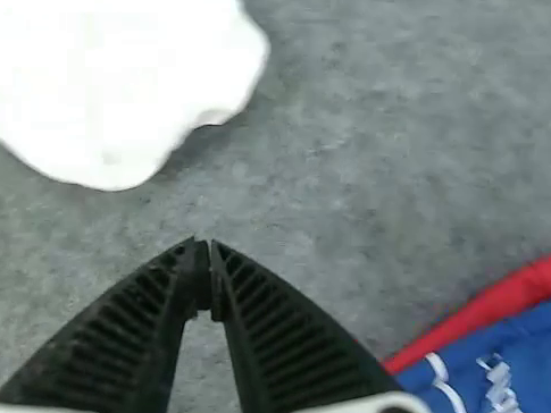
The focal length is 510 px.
- the red shirt at x=499, y=302 camera distance: 29.4 cm.
- the point at x=142, y=196 depth (from camera): 24.7 cm.
- depth reading for the point at x=324, y=87: 25.4 cm.
- the point at x=201, y=50 z-depth: 22.2 cm.
- camera depth of the point at x=89, y=238: 24.7 cm.
